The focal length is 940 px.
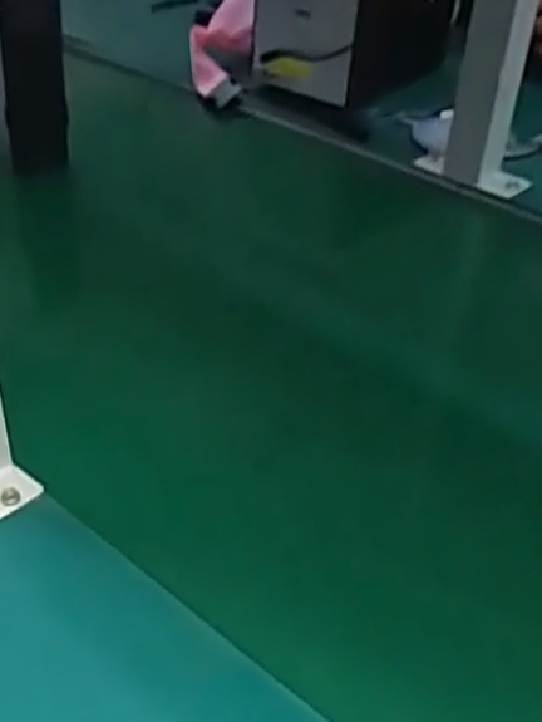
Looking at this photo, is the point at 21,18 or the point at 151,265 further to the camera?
the point at 151,265

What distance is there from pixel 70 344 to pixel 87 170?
18.6cm

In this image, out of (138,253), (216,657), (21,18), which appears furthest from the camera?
(138,253)

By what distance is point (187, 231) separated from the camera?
919 millimetres

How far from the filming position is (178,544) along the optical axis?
104.3 cm

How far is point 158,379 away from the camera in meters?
1.008

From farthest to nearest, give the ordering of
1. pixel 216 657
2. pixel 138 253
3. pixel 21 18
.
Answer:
pixel 138 253 → pixel 21 18 → pixel 216 657

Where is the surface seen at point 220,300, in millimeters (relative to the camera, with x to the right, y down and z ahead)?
(-54, -59, 957)

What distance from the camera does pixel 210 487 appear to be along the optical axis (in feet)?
3.365

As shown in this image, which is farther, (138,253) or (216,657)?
(138,253)

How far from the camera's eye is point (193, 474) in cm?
102.6

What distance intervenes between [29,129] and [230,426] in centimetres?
36.8

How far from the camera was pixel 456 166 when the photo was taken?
0.914 metres

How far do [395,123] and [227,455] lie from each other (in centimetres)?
38.1

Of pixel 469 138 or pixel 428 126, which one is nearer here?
pixel 469 138

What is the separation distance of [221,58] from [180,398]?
15.39 inches

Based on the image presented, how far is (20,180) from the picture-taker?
0.983 m

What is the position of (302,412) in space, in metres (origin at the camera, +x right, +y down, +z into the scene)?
(0.031, 0.057, 1.010)

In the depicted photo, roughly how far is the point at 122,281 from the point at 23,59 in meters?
0.233

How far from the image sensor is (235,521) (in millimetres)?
1036

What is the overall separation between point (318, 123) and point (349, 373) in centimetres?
25.4

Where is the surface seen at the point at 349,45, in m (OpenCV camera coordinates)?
(0.070, -0.297, 0.954)

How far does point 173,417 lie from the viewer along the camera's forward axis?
1016mm
